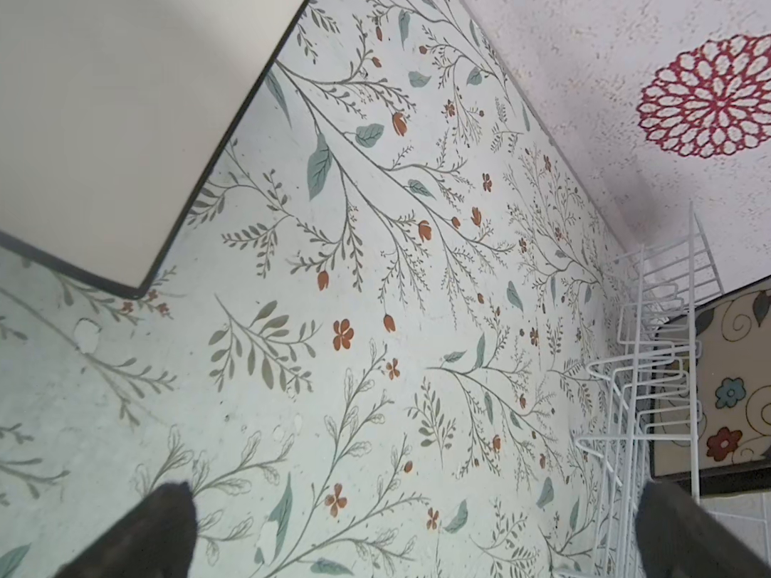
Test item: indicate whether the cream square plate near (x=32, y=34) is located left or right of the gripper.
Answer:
left
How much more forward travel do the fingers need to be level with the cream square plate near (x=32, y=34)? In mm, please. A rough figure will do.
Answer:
124mm
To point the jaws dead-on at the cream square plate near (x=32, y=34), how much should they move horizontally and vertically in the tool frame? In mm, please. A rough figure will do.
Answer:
left: 135mm, up: 72mm
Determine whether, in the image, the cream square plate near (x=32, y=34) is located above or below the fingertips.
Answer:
above
